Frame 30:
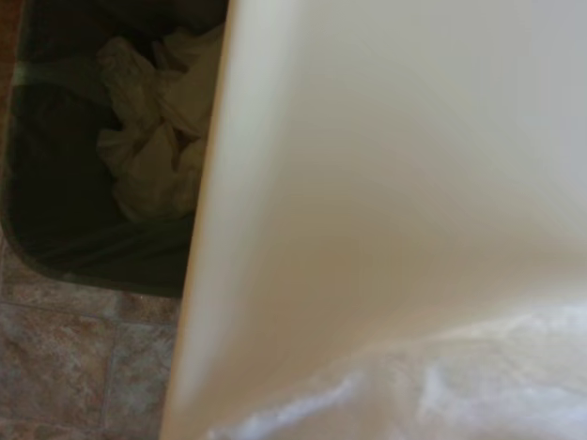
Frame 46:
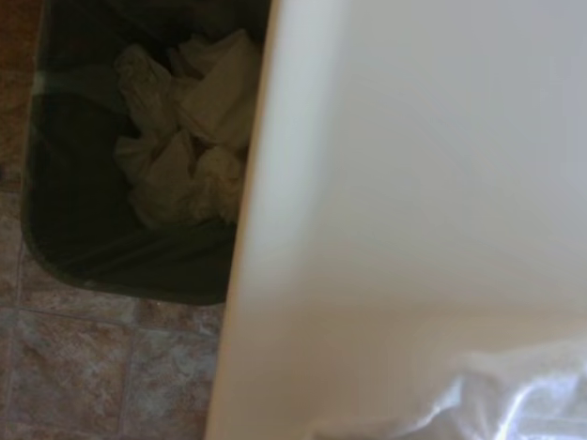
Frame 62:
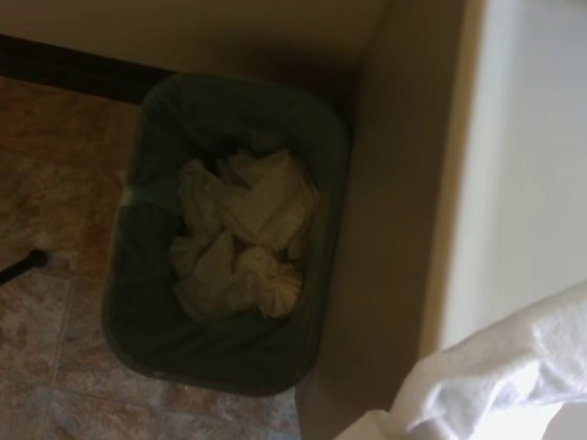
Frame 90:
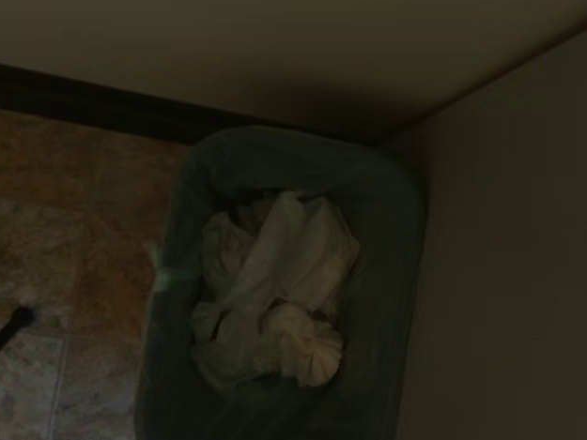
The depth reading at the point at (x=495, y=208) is 45 cm.
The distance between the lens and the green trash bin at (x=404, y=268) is 60 cm.
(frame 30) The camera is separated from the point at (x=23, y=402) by 101 cm.
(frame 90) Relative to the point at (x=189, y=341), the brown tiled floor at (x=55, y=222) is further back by 16 cm.
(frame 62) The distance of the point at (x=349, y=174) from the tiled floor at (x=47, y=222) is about 67 cm.
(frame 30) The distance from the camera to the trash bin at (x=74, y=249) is 64 cm.
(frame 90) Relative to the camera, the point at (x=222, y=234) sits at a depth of 74 cm.
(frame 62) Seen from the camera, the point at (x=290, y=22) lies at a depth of 68 cm.
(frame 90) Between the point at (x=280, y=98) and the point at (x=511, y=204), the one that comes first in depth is the point at (x=511, y=204).
